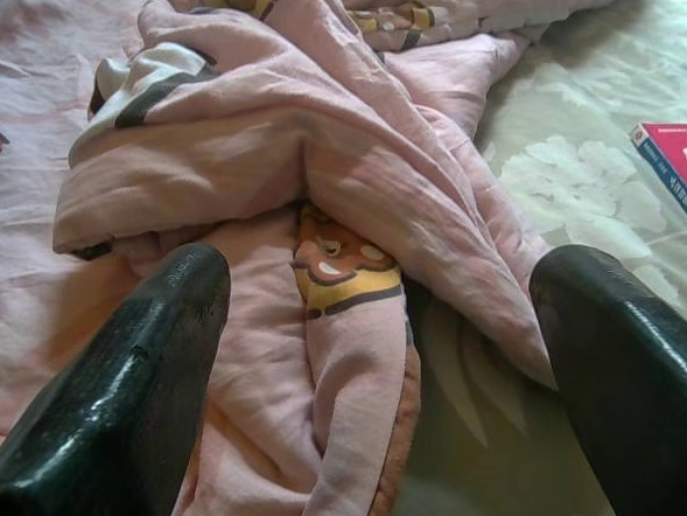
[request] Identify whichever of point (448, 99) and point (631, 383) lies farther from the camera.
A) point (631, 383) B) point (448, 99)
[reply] B) point (448, 99)
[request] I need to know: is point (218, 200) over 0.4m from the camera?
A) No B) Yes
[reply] A) No
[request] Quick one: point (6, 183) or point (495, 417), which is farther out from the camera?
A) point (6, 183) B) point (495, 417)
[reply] A) point (6, 183)
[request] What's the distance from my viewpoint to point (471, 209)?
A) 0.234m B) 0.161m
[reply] A) 0.234m
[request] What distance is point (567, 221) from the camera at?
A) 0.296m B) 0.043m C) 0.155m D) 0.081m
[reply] A) 0.296m
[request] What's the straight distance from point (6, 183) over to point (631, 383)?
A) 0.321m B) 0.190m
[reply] A) 0.321m
